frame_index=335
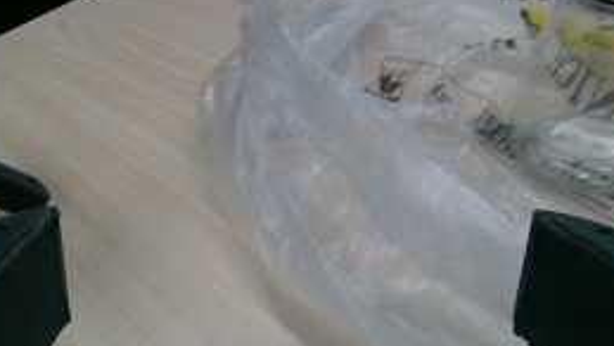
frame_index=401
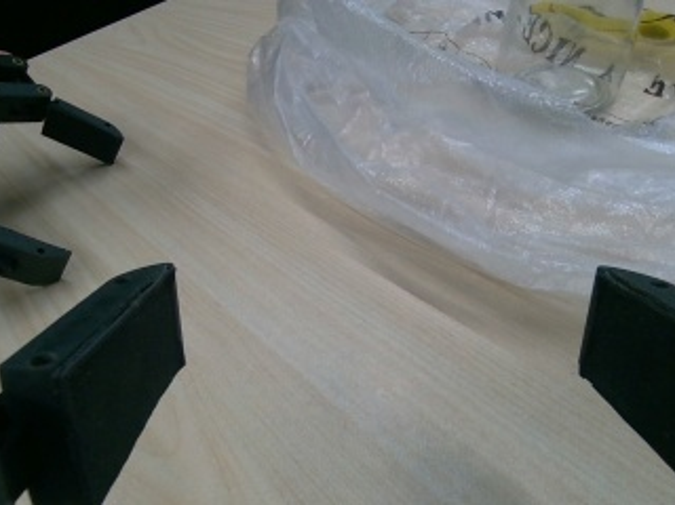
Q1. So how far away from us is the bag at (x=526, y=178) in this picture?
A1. Around 182 mm

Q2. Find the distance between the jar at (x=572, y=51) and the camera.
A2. Around 226 mm

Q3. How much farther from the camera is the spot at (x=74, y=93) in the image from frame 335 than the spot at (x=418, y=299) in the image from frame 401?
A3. 149 mm

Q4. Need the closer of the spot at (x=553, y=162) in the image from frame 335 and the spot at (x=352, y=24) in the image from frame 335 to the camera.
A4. The spot at (x=553, y=162) in the image from frame 335

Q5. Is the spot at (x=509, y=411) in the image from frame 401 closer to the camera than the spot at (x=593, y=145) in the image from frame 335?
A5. Yes

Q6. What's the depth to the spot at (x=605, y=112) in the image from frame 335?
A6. Around 215 mm

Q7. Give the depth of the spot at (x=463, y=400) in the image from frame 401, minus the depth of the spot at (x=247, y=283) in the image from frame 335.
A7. -60 mm

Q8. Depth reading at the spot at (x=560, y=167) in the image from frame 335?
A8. Around 234 mm

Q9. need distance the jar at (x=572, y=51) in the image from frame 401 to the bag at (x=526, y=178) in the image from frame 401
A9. Around 92 mm

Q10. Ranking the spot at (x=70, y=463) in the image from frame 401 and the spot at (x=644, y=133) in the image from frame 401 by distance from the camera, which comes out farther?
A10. The spot at (x=644, y=133) in the image from frame 401

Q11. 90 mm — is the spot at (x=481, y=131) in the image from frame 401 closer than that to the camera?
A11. No

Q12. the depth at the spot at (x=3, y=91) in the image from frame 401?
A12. Around 235 mm

